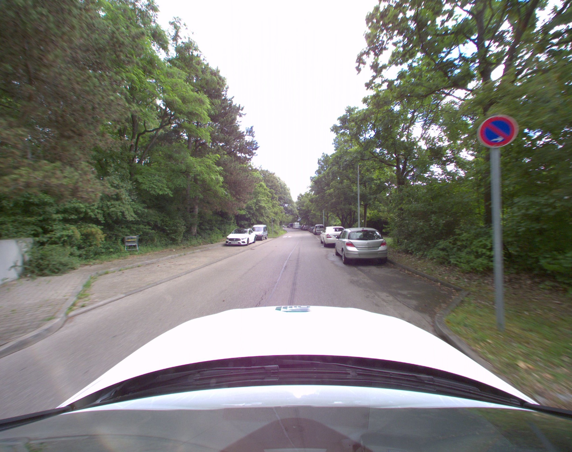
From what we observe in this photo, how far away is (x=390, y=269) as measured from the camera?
719 centimetres

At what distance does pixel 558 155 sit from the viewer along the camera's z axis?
3635 mm

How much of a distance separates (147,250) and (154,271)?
577 centimetres

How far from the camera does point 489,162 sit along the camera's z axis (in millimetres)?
5167

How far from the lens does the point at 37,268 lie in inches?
258

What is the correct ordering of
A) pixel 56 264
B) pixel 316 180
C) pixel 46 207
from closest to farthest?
1. pixel 56 264
2. pixel 46 207
3. pixel 316 180

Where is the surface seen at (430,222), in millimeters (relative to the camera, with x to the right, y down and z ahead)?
(4616, -68, 7020)

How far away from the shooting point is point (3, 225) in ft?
22.6

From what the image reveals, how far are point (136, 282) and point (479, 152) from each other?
369 inches

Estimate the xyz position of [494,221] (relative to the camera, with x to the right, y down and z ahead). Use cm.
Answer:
(554, -8, 580)

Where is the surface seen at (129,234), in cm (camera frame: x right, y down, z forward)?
(-900, 55, 1200)

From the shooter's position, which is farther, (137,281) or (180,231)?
(180,231)

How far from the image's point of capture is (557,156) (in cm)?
332

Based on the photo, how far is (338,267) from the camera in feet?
25.7

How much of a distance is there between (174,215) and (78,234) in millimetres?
6852

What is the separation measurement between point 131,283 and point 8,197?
6.38 metres

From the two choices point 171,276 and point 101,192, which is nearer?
point 101,192

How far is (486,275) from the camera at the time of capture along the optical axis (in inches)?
197

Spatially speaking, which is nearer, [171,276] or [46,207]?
[171,276]

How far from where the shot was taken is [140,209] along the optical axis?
446 inches

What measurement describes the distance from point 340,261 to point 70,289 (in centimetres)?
835

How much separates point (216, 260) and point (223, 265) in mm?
1450

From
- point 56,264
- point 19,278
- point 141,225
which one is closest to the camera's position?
point 19,278
